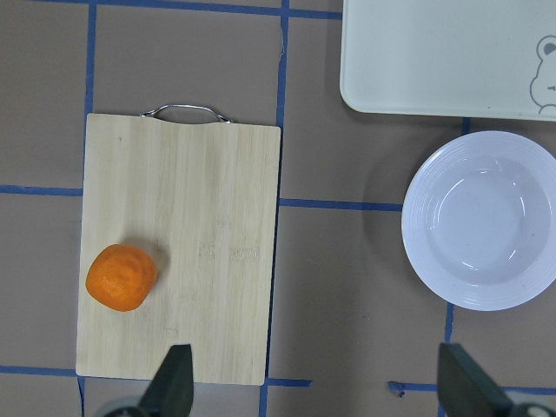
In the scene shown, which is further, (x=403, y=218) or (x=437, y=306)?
(x=437, y=306)

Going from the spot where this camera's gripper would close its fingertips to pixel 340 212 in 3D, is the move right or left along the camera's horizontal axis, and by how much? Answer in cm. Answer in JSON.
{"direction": "right", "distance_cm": 6.5}

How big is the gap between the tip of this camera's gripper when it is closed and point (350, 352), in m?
0.404

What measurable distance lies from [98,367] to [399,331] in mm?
394

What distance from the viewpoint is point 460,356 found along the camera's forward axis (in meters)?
0.133

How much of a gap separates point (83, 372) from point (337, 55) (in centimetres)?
52.1

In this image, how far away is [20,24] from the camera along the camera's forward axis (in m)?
0.503

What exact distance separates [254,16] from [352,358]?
1.507 ft

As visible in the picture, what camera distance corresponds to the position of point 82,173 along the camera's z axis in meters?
0.514

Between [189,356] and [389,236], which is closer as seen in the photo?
[189,356]

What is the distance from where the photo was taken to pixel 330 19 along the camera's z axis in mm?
511

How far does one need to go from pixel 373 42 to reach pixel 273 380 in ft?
1.499

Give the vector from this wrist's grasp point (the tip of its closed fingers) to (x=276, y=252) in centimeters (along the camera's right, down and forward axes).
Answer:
(-1.7, -0.2, 36.4)

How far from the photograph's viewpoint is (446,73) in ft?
1.689

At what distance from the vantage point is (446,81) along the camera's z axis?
20.30 inches

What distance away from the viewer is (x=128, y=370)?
1.703 feet

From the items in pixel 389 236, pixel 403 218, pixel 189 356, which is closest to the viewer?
pixel 189 356

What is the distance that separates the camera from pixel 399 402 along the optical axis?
1.769ft

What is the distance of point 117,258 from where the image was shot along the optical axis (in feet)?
1.478

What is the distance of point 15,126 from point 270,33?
34.4 centimetres

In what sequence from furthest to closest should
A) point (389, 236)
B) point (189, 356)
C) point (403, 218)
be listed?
point (389, 236)
point (403, 218)
point (189, 356)

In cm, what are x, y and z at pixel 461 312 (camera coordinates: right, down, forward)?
(24.1, 13.6, 53.6)

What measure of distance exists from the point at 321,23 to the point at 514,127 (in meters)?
0.284

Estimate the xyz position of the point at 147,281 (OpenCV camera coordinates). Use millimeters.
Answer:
(-153, 82, 463)

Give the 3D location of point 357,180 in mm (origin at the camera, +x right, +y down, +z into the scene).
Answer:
(100, -39, 522)

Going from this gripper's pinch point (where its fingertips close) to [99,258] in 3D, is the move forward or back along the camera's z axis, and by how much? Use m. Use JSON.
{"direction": "forward", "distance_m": 0.291}
